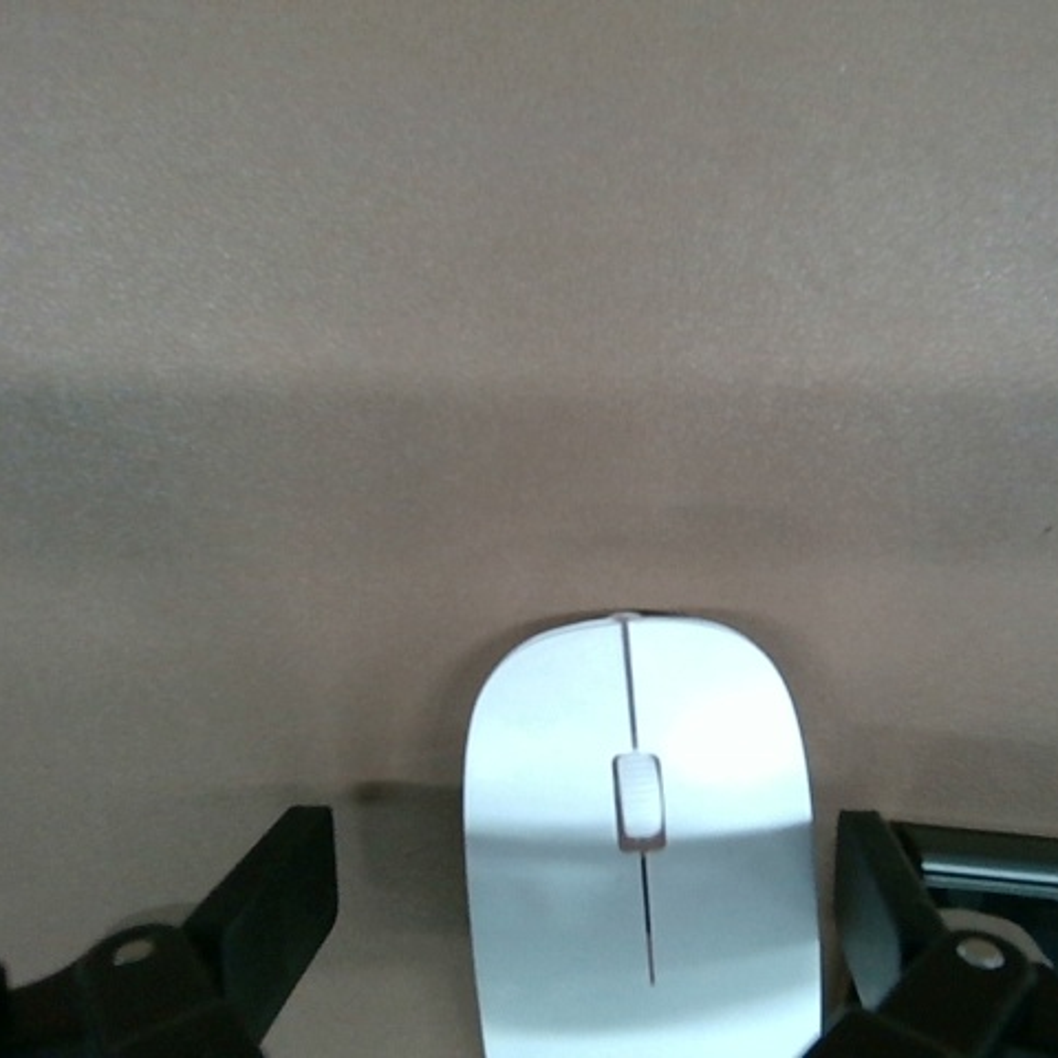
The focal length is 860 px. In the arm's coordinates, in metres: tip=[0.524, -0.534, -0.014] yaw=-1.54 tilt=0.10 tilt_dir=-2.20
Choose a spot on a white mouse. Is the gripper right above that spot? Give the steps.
White mouse: pixel (638, 847)
Going straight down, the gripper lands at: (586, 861)
Gap right in the picture ≈ 0.009 m
Gap up in the picture ≈ 0.018 m
Picture right, in the arm's axes = (cos(yaw), sin(yaw)) = (cos(-1.54), sin(-1.54)) = (0.031, -1.000)
Picture up, in the arm's axes = (-sin(yaw), cos(yaw)) = (1.000, 0.031)
Move = gap right × picture right + gap up × picture up = 0.009 × (0.031, -1.000) + 0.018 × (1.000, 0.031) = (0.018, -0.008) m
Goal = tip + move = (0.524, -0.534) + (0.018, -0.008) = (0.542, -0.542) m
Distance to move = √(0.018² + (-0.008)²) = 0.01970 m
Lined up (within 0.02 m)? 0.01970 < 0.02, so yes
